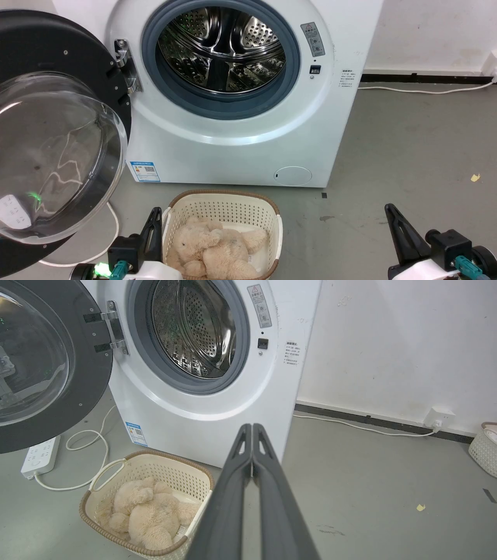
What's the depth to the power strip at column 40, row 455? Tell me briefly.
=> 0.710 m, roughly.
What's the depth to point column 86, row 372? Tell me briefly.
=> 0.486 m, roughly.
What's the depth to point column 209, row 309? Tell me briefly.
=> 0.752 m, roughly.
What's the depth to point column 101, row 436? Tell me briefly.
=> 0.845 m, roughly.
What's the depth to point column 346, row 390? Tell me briefly.
=> 0.947 m, roughly.
What's the depth to point column 169, row 518? Tell me briefly.
=> 0.488 m, roughly.
